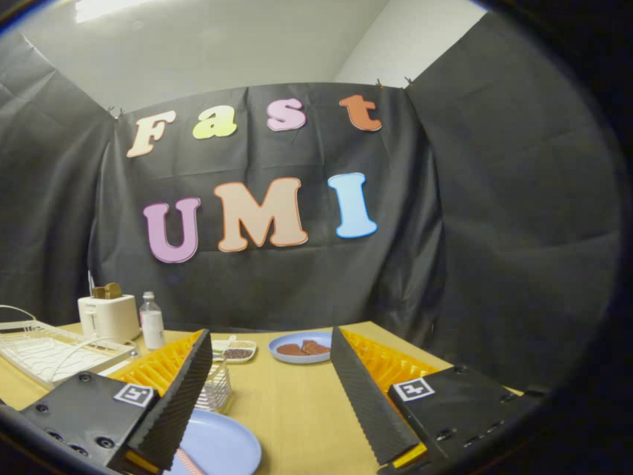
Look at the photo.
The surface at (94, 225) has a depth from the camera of 0.808 m.
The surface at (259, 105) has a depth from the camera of 1.074 m.
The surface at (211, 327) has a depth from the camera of 0.883 m.
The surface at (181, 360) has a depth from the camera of 0.091 m.
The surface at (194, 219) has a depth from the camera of 0.939 m.
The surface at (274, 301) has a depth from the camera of 0.924 m.
